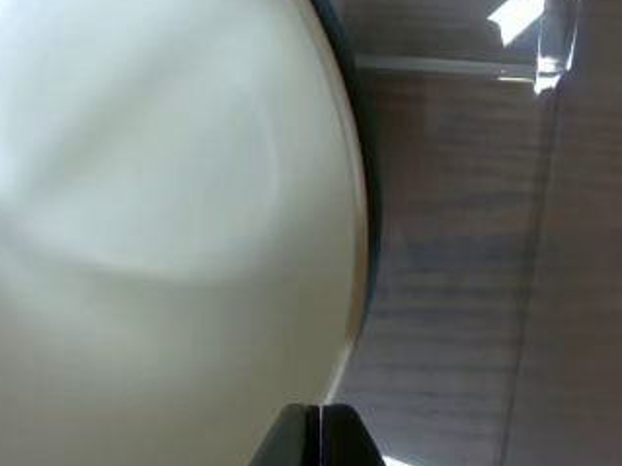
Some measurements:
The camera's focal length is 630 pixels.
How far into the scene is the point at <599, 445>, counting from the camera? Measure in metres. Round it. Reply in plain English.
Around 0.20 meters.
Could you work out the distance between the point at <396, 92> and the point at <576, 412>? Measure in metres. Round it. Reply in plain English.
My estimate is 0.12 meters.
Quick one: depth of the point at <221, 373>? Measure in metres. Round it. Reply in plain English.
The point at <221, 373> sits about 0.17 meters away.
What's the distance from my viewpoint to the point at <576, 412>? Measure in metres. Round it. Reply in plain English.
Looks like 0.20 meters.
